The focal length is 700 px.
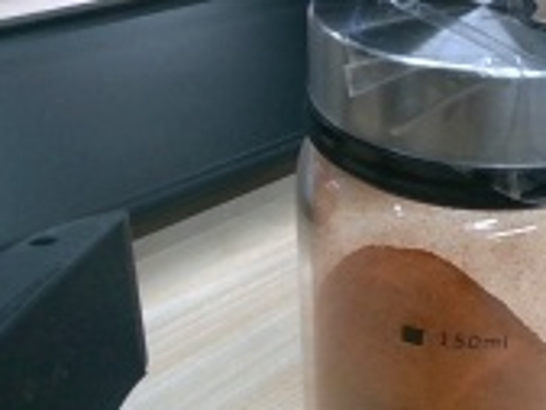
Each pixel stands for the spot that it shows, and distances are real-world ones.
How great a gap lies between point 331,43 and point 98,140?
217 millimetres

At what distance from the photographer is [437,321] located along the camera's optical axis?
0.352 ft

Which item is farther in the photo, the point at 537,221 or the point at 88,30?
the point at 88,30

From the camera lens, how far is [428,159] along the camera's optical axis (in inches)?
3.78

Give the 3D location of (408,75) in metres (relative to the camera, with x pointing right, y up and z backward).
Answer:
(0.018, 0.017, -0.091)

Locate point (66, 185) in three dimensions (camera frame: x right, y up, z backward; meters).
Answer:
(-0.073, 0.007, -0.276)

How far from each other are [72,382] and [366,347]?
0.05m

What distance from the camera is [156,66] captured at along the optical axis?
368mm

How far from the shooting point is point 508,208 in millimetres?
96

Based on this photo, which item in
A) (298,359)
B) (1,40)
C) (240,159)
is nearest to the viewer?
(298,359)

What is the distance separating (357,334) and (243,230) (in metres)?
0.14

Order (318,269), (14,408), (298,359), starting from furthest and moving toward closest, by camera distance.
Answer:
(298,359) > (318,269) > (14,408)

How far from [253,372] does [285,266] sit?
1.85 inches

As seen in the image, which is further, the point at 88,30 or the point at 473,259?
the point at 88,30

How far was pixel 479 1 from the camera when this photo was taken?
111 millimetres

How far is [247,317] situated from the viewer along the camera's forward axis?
219 millimetres

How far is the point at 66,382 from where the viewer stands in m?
0.08

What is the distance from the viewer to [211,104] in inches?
12.87

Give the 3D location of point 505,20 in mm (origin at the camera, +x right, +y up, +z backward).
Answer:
(35, 28, -102)

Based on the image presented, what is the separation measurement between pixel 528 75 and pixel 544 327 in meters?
0.04

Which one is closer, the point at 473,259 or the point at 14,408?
the point at 14,408

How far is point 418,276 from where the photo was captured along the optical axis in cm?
10.5

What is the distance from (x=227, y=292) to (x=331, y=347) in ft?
0.35
